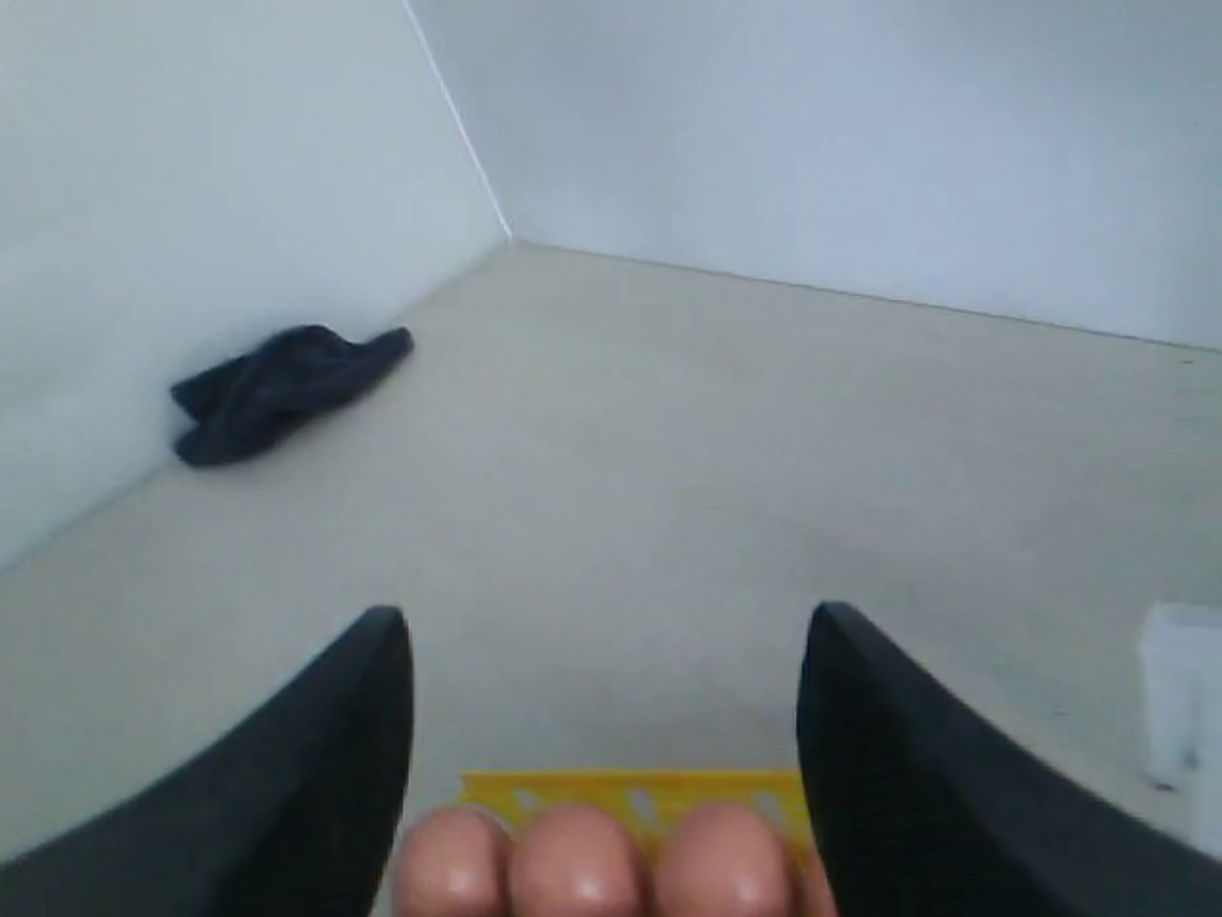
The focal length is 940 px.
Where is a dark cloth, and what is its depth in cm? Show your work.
Position in the image: (289, 390)
Edges: (176, 439), (405, 326)
Apparent size = sqrt((405 - 176)**2 + (439 - 326)**2) = 255 px
Real size ~ 21.3 cm
Depth = focal length * real size / apparent size = 940 * 21.3 / 255 = 78.5 cm
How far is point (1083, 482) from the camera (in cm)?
43.1
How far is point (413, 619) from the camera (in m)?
0.110
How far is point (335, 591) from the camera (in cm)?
57.9
